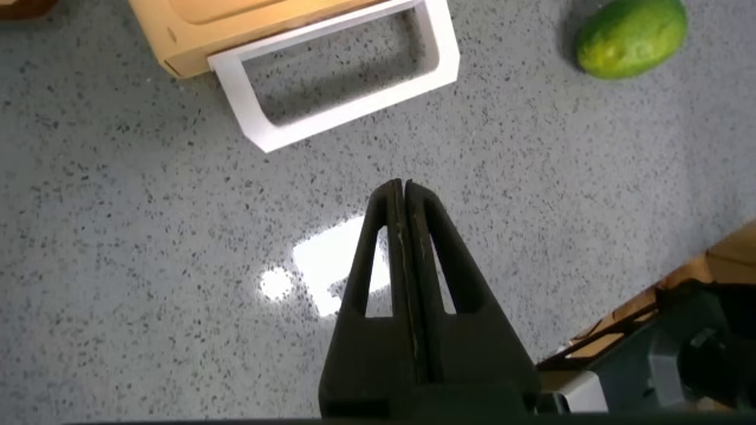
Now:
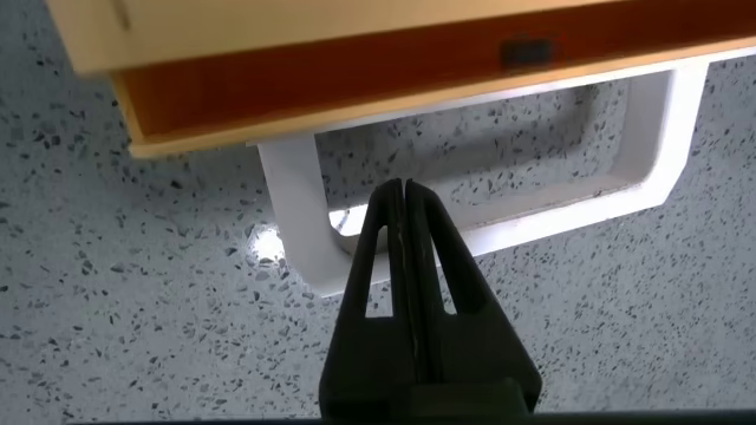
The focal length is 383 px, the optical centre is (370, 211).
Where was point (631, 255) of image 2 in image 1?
[480, 138]
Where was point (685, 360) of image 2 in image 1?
[557, 214]
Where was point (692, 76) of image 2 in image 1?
[429, 10]
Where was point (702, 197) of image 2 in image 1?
[516, 92]
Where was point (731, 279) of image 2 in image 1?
[566, 147]
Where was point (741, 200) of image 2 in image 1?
[546, 90]
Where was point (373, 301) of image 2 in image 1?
[311, 187]
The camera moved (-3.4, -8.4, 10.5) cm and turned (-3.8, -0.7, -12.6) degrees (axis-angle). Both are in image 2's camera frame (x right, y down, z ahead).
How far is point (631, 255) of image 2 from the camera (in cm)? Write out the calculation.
Same point in image 1: (480, 138)
Lens distortion: small
With the camera's turn undone = (480, 138) rotated by (3.8, 0.7, 12.6) degrees = (503, 138)
Disparity in x = 503 - 631 = -128 px
Pixels from centre = 503 - 370 = 133 px
Depth = (focal length * move right - pixels from centre * move ahead) / disparity = (383 * (-3.4) - 133 * 10.5) / (-128) = (-1302.2 - 1396.5) / (-128) = -2698.7 / (-128) = 21.1 cm
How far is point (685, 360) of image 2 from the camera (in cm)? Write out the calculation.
Same point in image 1: (557, 214)
Lens distortion: small
With the camera's turn undone = (557, 214) rotated by (3.8, 0.7, 12.6) degrees = (560, 230)
Disparity in y = 230 - 360 = -130 px
Pixels from centre = 230 - 211 = 19 px
Depth = (focal length * move down - pixels from centre * move ahead) / disparity = (383 * (-8.4) - 19 * 10.5) / (-130) = (-3217.2 - 199.5) / (-130) = -3416.7 / (-130) = 26.3 cm
